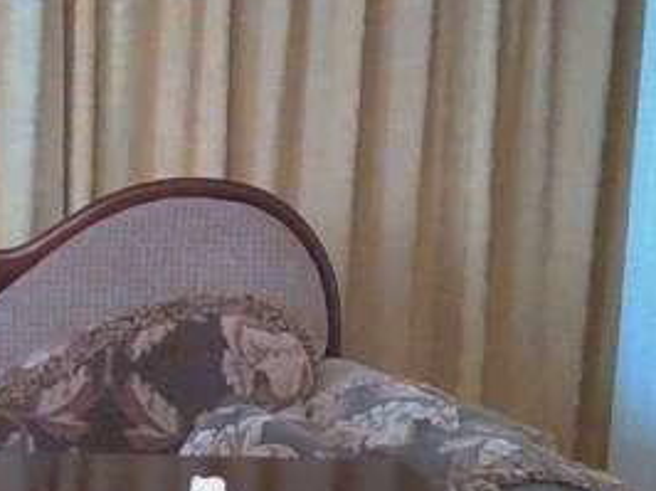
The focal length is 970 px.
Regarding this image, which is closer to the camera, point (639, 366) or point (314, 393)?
point (314, 393)

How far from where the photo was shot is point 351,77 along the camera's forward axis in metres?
2.585

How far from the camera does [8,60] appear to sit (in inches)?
90.78

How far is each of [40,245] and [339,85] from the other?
1007 mm

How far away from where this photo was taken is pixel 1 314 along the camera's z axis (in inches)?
72.21

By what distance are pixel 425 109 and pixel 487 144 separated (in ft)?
0.603

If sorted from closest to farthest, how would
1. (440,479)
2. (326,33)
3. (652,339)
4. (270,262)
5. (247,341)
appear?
1. (440,479)
2. (247,341)
3. (270,262)
4. (652,339)
5. (326,33)

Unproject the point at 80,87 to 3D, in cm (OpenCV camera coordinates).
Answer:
(-62.5, -40.0, 240.1)

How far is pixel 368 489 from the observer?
2.433 feet

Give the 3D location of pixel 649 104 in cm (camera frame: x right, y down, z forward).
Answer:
(70.0, -30.7, 232.2)

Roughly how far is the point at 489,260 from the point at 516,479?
4.982 feet

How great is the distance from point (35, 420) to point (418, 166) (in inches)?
54.54

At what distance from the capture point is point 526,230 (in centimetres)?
279.0

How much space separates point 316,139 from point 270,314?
3.077 feet

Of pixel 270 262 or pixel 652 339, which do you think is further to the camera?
pixel 652 339

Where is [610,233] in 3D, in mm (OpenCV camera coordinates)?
(749, -27, 2792)

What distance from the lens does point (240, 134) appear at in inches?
99.58

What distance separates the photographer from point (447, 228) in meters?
2.699

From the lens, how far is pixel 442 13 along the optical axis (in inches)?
105.91

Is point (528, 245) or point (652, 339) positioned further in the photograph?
point (528, 245)

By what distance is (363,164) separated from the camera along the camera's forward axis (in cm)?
263.0

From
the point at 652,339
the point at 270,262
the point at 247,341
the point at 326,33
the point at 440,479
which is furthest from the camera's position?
the point at 326,33

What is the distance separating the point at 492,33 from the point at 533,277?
671 mm
